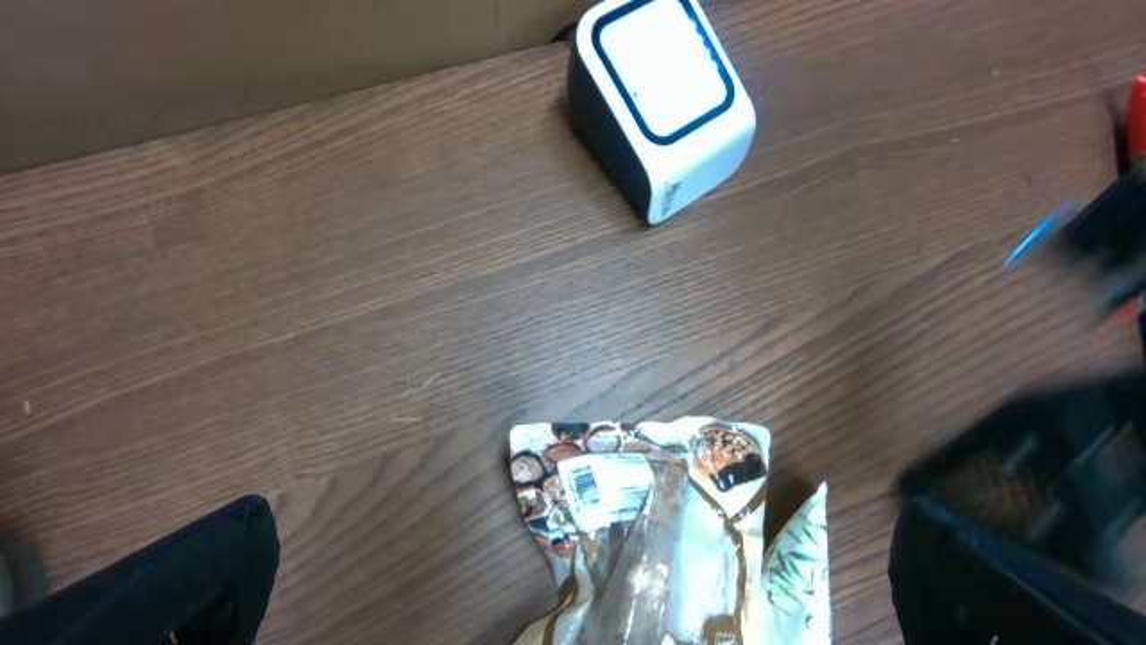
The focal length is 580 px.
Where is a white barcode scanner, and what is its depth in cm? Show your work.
Pixel: (663, 113)
Endpoints: (587, 140), (724, 52)
Size in pixels = √((724 - 587)² + (140 - 52)²) = 163 px
Actual size ≈ 10.2 cm
Depth = focal length · actual size / size in pixels = 580 · 10.2 / 163 = 36.3 cm
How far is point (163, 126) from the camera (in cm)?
38.6
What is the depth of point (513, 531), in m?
0.34
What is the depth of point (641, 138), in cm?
34.7
